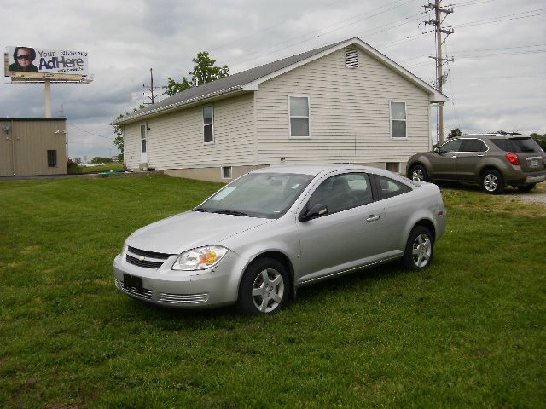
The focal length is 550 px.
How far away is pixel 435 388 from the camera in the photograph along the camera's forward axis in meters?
3.73

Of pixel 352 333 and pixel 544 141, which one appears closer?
pixel 352 333

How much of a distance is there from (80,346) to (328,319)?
224 cm

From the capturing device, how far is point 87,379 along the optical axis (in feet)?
13.0

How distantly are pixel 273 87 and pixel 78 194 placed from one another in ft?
23.6

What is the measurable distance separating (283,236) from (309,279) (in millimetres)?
600

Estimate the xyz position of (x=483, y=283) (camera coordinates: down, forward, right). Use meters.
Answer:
(0.94, 6.53, 2.50)

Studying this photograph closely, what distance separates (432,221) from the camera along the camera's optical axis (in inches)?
290

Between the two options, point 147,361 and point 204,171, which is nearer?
point 147,361

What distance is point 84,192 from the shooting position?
1750cm

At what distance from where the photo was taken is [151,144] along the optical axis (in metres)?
26.3

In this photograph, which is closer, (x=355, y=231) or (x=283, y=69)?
(x=355, y=231)

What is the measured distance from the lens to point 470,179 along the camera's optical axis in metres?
16.0

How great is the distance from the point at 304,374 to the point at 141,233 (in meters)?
2.66

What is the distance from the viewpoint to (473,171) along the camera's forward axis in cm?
1573

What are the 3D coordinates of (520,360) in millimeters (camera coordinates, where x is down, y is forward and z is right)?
(1192, 4207, 1897)

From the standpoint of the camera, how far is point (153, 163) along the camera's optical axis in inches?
1035

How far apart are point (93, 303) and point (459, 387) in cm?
385

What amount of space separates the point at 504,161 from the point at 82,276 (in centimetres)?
1192

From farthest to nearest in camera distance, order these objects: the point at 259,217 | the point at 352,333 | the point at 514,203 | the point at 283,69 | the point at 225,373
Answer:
1. the point at 283,69
2. the point at 514,203
3. the point at 259,217
4. the point at 352,333
5. the point at 225,373

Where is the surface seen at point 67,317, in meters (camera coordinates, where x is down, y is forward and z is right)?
(1.11, 5.42, -2.02)

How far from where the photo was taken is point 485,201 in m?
13.9

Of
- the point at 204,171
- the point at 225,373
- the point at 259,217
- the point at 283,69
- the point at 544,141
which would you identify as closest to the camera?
the point at 225,373
